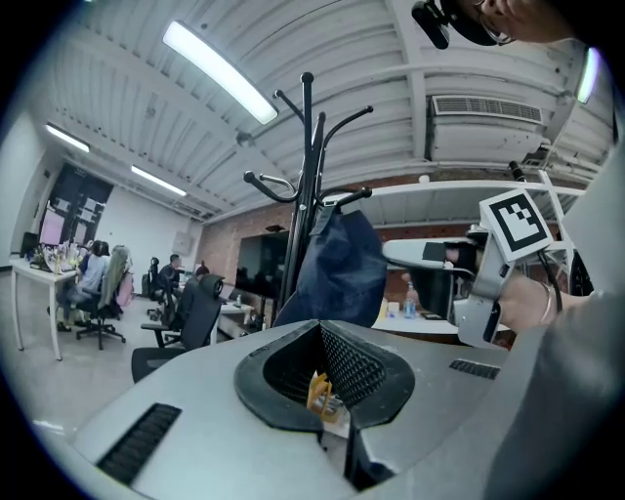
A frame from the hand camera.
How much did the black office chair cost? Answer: Can't tell from the photo.
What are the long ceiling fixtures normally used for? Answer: Lighting the room.
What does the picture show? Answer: A fisheye view of an office with a black coat rack holding a dark blue item, people seated at desks on the left, and a gripper in the foreground.
Depth estimate for the rack @ 306,145, please. Answer: 0.26 metres
